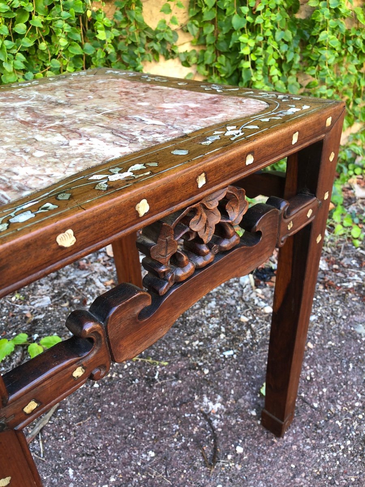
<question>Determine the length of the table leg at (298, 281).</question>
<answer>I'd put the table leg at (298, 281) at 41.7 cm.</answer>
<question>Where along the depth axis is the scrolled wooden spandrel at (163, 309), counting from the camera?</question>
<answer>That's 61.9 cm.</answer>
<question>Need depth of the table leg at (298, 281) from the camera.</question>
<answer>The table leg at (298, 281) sits about 80.8 cm away.</answer>
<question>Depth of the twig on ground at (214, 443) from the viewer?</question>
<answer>Its depth is about 94.6 cm.</answer>
